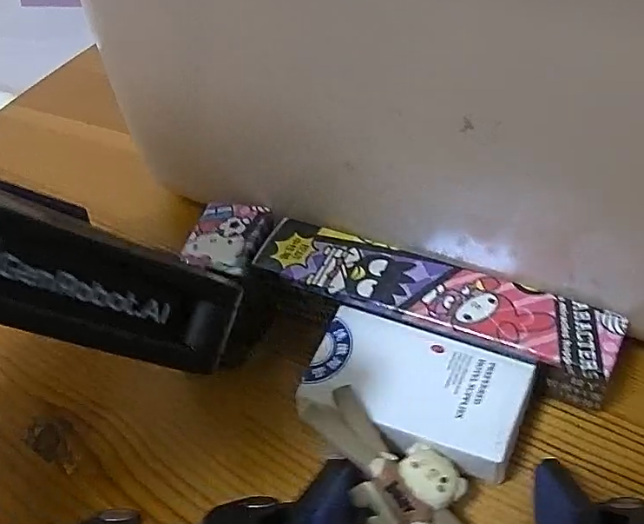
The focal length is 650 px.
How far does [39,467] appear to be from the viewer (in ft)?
0.616

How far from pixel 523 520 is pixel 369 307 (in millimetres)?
74

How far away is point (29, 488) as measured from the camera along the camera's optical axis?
0.183m

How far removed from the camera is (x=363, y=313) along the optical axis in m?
0.190

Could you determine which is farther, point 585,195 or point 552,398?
point 552,398

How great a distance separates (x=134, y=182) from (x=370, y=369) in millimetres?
166

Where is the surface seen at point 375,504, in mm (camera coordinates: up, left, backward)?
(-58, -12, -147)

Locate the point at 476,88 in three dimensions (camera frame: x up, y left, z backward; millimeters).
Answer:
(40, -34, -142)

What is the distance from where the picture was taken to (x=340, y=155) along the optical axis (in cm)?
18.4

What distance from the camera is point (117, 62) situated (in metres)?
0.217

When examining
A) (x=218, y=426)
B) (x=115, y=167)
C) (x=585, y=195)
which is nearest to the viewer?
(x=585, y=195)

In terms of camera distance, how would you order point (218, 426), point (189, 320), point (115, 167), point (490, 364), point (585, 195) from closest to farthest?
point (189, 320), point (585, 195), point (490, 364), point (218, 426), point (115, 167)

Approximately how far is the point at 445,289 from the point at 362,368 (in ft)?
0.110

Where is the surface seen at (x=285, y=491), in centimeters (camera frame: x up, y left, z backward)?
(-6.2, 1.2, -17.1)

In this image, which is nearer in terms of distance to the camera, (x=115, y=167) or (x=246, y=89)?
(x=246, y=89)

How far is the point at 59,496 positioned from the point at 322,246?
0.114 metres

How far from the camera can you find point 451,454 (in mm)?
156

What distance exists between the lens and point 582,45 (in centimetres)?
12.0

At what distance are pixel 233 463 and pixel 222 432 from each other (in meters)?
0.012

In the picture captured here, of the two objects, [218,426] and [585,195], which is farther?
[218,426]

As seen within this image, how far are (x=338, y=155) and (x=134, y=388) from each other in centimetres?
9.9

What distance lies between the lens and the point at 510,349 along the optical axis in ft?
0.552

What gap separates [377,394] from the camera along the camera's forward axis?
171mm
